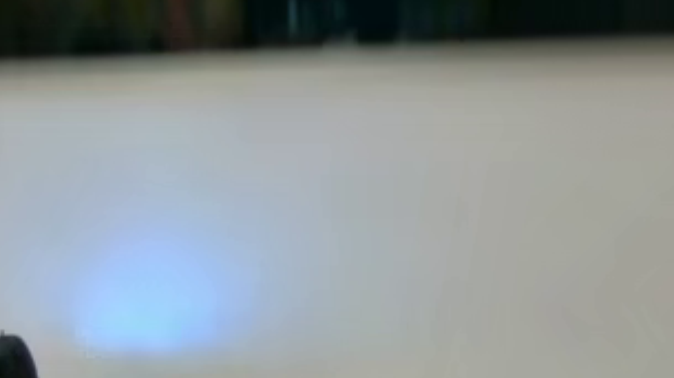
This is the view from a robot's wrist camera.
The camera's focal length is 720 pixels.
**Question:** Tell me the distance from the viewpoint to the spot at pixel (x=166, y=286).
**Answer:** 67.1 cm

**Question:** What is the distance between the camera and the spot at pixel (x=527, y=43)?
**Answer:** 61.7 cm

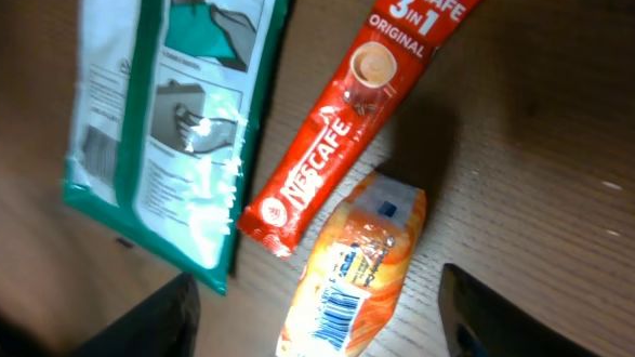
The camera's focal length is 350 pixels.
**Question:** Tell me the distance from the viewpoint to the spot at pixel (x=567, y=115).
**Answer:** 12.7 cm

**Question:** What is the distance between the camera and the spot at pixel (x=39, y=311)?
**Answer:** 31.9 cm

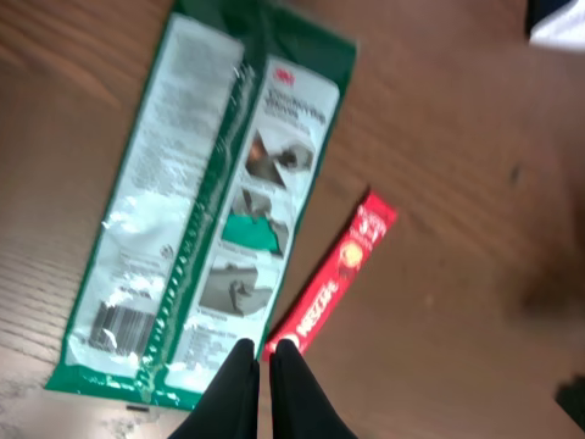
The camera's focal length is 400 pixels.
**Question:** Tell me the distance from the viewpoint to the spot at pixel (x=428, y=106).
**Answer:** 34.3 cm

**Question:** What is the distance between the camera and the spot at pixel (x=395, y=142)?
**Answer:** 33.4 cm

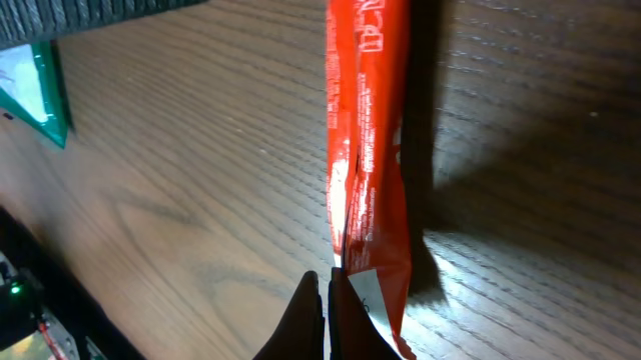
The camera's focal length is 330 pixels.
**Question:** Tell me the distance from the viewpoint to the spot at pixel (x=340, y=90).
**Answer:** 9.0 cm

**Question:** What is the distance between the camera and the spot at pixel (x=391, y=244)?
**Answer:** 9.4 cm

